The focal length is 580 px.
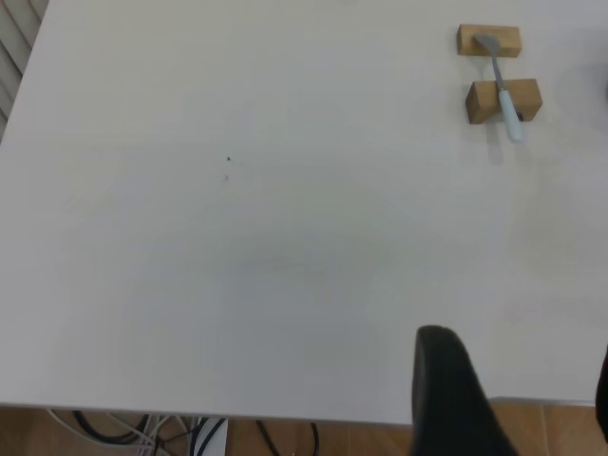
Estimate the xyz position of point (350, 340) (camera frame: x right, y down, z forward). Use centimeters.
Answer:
(3.3, 8.8, 48.2)

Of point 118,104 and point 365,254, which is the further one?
point 118,104

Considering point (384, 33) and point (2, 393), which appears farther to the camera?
point (384, 33)

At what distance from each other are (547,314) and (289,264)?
0.222m

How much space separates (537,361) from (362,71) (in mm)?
330

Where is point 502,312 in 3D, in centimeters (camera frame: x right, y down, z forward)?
(16.2, 6.5, 49.4)

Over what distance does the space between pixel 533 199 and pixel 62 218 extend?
431 millimetres

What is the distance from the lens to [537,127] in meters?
0.578

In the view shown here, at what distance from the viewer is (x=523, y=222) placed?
1.743ft

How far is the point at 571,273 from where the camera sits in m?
0.510

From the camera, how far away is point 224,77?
1.978 ft

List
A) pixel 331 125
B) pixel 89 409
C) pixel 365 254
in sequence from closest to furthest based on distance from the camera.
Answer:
pixel 89 409 < pixel 365 254 < pixel 331 125

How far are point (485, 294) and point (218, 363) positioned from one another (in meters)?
0.232

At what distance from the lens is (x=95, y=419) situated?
135.5 centimetres

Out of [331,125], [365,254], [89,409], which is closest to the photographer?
[89,409]

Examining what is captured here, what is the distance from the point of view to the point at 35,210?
0.534 m

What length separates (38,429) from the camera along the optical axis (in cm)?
135.9

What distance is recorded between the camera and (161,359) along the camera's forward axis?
474 millimetres

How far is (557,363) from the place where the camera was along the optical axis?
0.475 metres

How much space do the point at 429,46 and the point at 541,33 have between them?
12.2 cm

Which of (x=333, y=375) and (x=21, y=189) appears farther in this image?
(x=21, y=189)

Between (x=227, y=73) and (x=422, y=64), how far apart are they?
8.00 inches

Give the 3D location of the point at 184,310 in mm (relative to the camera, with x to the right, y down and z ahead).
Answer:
(-106, 64, 493)
